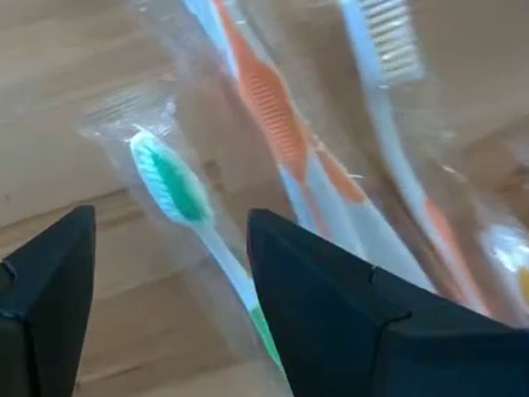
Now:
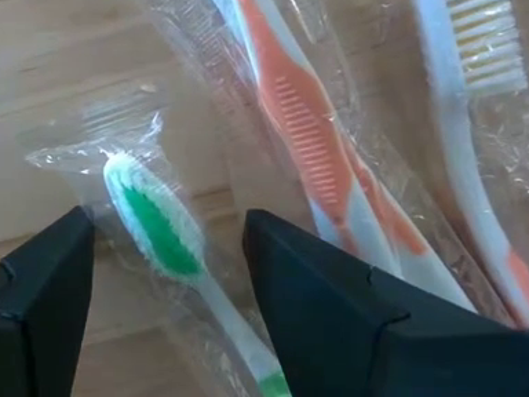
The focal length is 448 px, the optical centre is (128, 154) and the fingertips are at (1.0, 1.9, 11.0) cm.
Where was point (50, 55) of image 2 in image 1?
[80, 60]
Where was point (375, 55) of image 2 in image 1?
[319, 56]
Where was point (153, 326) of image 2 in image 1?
[169, 268]
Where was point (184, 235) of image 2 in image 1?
[193, 190]
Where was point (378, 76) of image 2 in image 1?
[322, 71]
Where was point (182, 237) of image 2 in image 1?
[192, 191]
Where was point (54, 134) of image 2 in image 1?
[93, 116]
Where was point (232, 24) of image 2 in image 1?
[215, 36]
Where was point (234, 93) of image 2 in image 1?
[218, 86]
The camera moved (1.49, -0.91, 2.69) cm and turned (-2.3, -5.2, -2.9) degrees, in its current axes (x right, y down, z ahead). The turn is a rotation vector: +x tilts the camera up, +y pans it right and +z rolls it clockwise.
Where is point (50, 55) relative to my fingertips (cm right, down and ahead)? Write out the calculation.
In image 1: (80, 60)
Lens distortion: small
With the camera's turn undone = (80, 60) rotated by (2.3, 5.2, 2.9) degrees = (126, 40)
Shift in x = 126 - 50 = 76 px
Pixels from centre = 126 - 128 = -2 px
Depth = (focal length * move right - pixels from centre * move ahead) / shift = (448 * 1.49 - (-2) * 2.69) / 76 = (667.52 - (-5.38)) / 76 = 672.9 / 76 = 8.9 cm
Right of the camera = (x - centre x) * depth / focal length = (50 - 128) * 8.9 / 448 = -1.5 cm
Down from the camera = (y - centre y) * depth / focal length = (55 - 154) * 8.9 / 448 = -2.0 cm
From the fingertips = (right, down, depth) - fingertips = (-1.5, -2.0, 8.9) - (1.0, 1.9, 11.0) = (-2.5, -3.9, -2.1) cm
Between the fingers? no
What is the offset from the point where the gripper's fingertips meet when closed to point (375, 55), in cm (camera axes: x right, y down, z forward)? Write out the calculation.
In image 1: (319, 56)
Lens distortion: small
With the camera's turn undone = (319, 56) rotated by (2.3, 5.2, 2.9) degrees = (377, 43)
Shift in y = 43 - 55 = -12 px
Pixels from centre = 43 - 154 = -111 px
Depth = (focal length * move down - pixels from centre * move ahead) / shift = (448 * (-0.91) - (-111) * 2.69) / (-12) = (-407.68 - (-298.59)) / (-12) = -109.09 / (-12) = 9.1 cm
Right of the camera = (x - centre x) * depth / focal length = (375 - 128) * 9.1 / 448 = 5.0 cm
Down from the camera = (y - centre y) * depth / focal length = (55 - 154) * 9.1 / 448 = -2.0 cm
From the fingertips = (right, down, depth) - fingertips = (5.0, -2.0, 9.1) - (1.0, 1.9, 11.0) = (4.0, -3.9, -1.9) cm
Between the fingers? no
